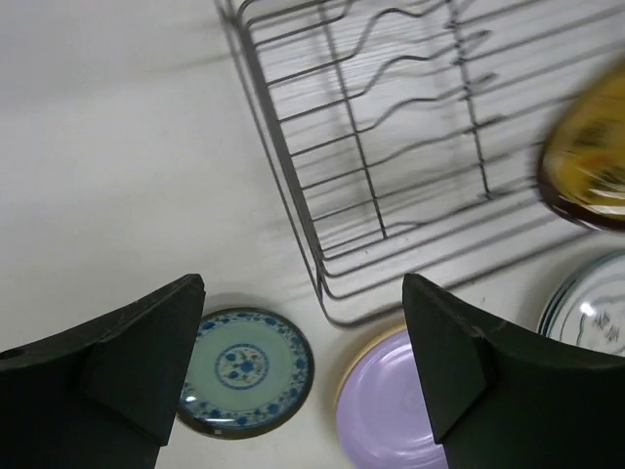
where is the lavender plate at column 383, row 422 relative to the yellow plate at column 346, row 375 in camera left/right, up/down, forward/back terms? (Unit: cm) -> 4.6 centimeters right / 6.9 centimeters down / 4.2 centimeters forward
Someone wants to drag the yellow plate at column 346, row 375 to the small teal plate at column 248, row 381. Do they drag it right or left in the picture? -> Left
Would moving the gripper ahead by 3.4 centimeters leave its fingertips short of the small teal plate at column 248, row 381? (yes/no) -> Yes
